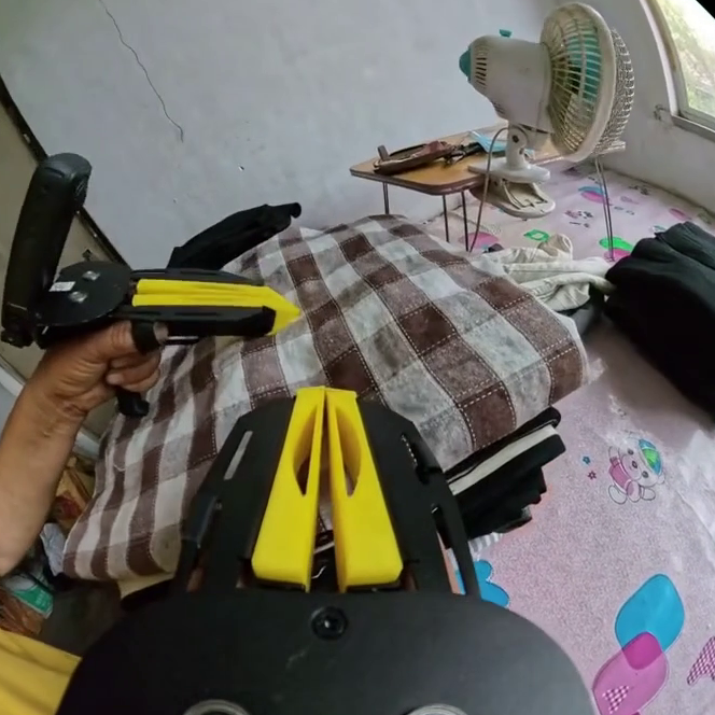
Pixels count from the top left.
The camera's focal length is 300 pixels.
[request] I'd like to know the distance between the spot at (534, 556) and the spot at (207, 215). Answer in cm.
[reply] 143.7
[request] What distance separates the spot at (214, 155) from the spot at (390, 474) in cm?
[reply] 125.5
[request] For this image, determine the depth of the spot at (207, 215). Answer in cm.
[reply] 102.8
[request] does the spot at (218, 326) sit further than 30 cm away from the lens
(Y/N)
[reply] N
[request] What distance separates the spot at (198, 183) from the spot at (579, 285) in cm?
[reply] 130.3
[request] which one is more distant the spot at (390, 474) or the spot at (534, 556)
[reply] spot at (534, 556)
